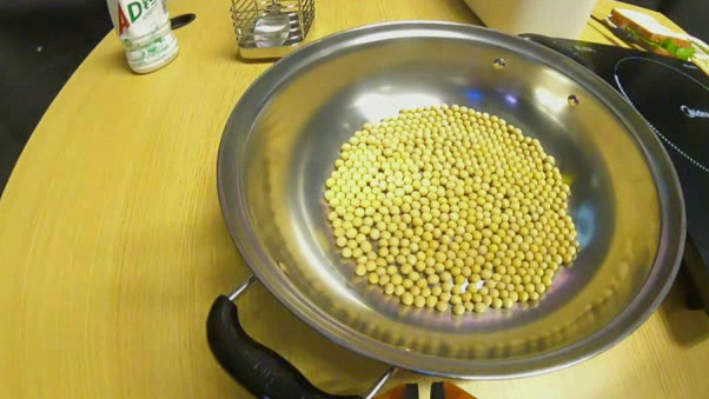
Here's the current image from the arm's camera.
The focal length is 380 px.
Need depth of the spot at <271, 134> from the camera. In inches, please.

9.0 in

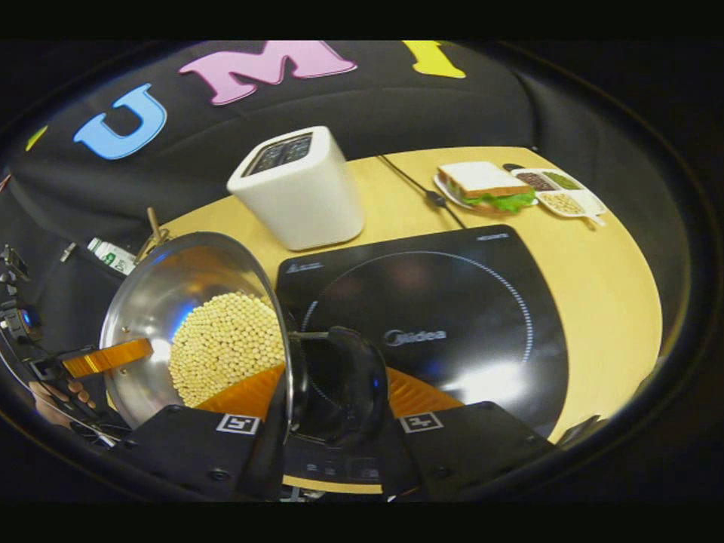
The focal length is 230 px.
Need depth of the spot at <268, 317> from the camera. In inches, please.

7.5 in

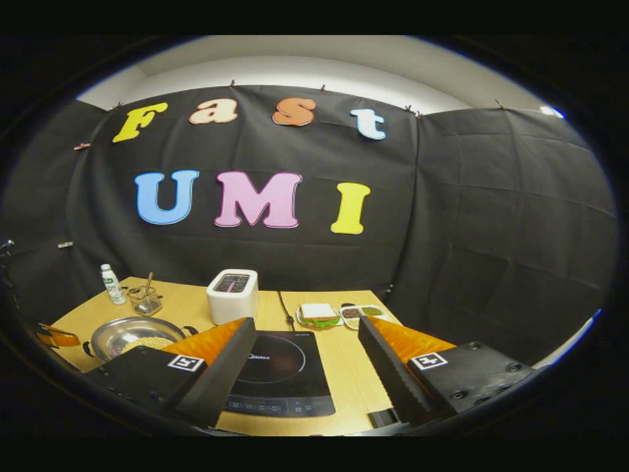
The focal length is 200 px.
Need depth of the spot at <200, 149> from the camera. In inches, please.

29.0 in

